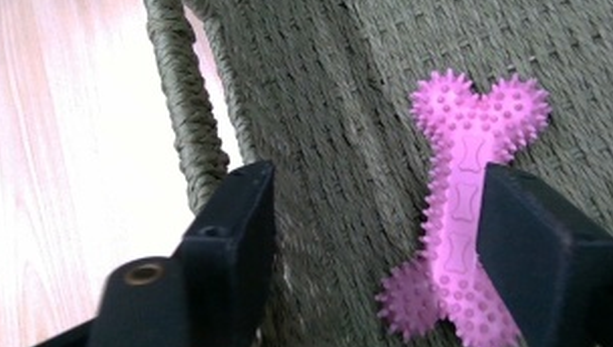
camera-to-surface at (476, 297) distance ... 6.5 in
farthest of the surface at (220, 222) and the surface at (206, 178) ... the surface at (206, 178)
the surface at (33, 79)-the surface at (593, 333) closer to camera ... the surface at (593, 333)
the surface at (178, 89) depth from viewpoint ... 4.6 in
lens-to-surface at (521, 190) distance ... 3.3 in
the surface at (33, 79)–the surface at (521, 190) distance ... 12.3 in
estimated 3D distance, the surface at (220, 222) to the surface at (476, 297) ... 5.0 in
